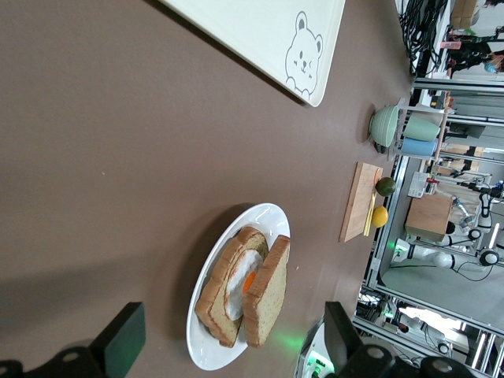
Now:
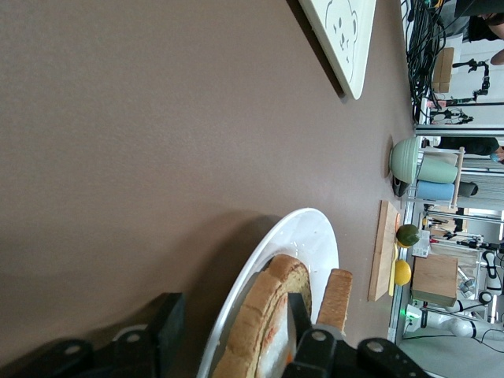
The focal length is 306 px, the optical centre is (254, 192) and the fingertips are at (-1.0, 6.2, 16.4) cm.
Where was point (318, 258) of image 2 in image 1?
[274, 226]
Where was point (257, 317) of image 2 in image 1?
[226, 263]
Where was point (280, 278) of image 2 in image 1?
[242, 242]
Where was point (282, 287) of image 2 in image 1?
[243, 247]
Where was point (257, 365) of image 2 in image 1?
[226, 286]
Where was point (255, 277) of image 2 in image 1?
[229, 241]
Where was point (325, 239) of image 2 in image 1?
[278, 215]
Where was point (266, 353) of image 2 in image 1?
[231, 281]
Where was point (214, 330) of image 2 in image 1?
[202, 270]
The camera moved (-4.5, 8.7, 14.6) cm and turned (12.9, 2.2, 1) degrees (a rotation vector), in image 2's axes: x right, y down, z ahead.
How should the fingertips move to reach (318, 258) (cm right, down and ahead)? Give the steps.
Match in image 1: (274, 226)
Lens distortion: small
With the camera's turn undone = (274, 226) rotated by (-12.9, -2.2, -1) degrees = (264, 298)
Parallax in x = 264 - 318 = -54 px
Pixels from centre = 264 - 254 = 10 px
Depth = (focal length · move right - pixels from centre · move ahead) / parallax = (306 · (-4.5) - 10 · 14.6) / (-54) = (-1377 - 146) / (-54) = -1523 / (-54) = 28.2 cm
Right of the camera = (x - centre x) · depth / focal length = (318 - 254) · 28.2 / 306 = 5.9 cm
Down from the camera = (y - centre y) · depth / focal length = (258 - 192) · 28.2 / 306 = 6.1 cm
Offset = (right, down, depth) - fingertips = (5.9, 6.1, 28.2) - (-1.0, 6.2, 16.4) = (6.9, -0.1, 11.8) cm
Is that point where the fingertips would close? no
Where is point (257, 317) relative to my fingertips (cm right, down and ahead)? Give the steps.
Match in image 1: (226, 263)
Lens distortion: small
With the camera's turn undone = (226, 263) rotated by (-12.9, -2.2, -1) degrees = (213, 342)
Parallax in x = 213 - 257 = -44 px
Pixels from centre = 213 - 254 = -41 px
Depth = (focal length · move right - pixels from centre · move ahead) / parallax = (306 · (-4.5) - (-41) · 14.6) / (-44) = (-1377 - (-598.6)) / (-44) = -778.4 / (-44) = 17.7 cm
Right of the camera = (x - centre x) · depth / focal length = (257 - 254) · 17.7 / 306 = 0.2 cm
Down from the camera = (y - centre y) · depth / focal length = (317 - 192) · 17.7 / 306 = 7.2 cm
Offset = (right, down, depth) - fingertips = (0.2, 7.2, 17.7) - (-1.0, 6.2, 16.4) = (1.2, 1.0, 1.3) cm
Is that point where the fingertips would close? maybe
